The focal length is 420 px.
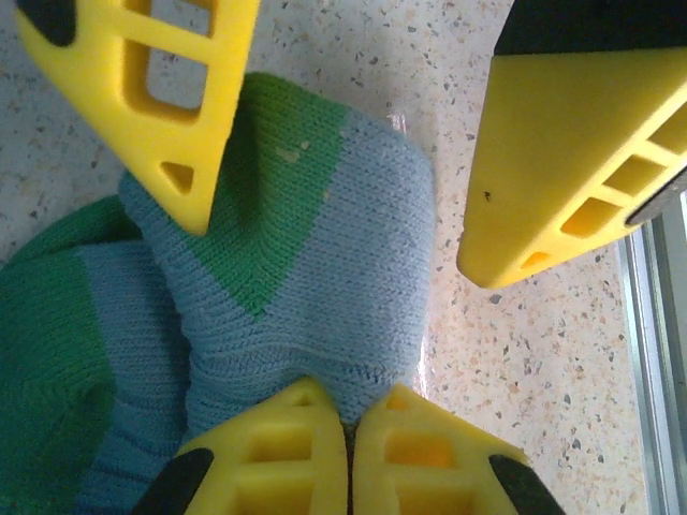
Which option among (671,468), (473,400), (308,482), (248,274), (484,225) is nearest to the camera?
(308,482)

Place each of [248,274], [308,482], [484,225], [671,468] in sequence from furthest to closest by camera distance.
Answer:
[671,468] > [484,225] > [248,274] > [308,482]

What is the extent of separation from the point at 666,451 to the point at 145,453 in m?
0.206

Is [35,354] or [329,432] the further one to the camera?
[35,354]

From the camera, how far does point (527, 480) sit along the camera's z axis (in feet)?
0.184

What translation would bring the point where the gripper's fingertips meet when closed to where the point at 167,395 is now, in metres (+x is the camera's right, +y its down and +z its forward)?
(-0.042, -0.002, 0.004)

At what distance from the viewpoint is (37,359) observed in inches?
3.55

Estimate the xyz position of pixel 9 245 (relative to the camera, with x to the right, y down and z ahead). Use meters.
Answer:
(-0.088, -0.003, 0.109)

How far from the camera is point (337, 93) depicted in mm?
145

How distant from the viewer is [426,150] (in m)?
0.153

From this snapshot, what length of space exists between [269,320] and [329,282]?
0.014m

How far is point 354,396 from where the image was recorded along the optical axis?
0.250 ft

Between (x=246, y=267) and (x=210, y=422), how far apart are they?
1.39 inches

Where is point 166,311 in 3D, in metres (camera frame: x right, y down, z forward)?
(-0.041, 0.013, 0.098)

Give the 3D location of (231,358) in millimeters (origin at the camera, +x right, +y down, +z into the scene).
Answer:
(-23, 20, 84)

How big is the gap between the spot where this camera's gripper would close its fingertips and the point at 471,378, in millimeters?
69

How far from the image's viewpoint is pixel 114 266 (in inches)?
3.76

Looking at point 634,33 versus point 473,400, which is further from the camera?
point 473,400

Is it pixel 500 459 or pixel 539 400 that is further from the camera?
pixel 539 400

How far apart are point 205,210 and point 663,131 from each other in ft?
0.287

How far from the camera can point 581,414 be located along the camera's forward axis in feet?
0.518

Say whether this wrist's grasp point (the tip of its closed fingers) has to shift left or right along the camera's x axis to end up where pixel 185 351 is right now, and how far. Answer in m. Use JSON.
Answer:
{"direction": "left", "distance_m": 0.039}

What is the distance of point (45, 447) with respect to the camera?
93mm

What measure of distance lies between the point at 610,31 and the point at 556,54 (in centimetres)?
1.2

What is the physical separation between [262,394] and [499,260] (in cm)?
6.2

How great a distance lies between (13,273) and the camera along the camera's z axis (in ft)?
0.310

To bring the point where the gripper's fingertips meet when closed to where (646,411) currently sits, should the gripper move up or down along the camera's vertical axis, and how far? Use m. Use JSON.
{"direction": "down", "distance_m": 0.032}
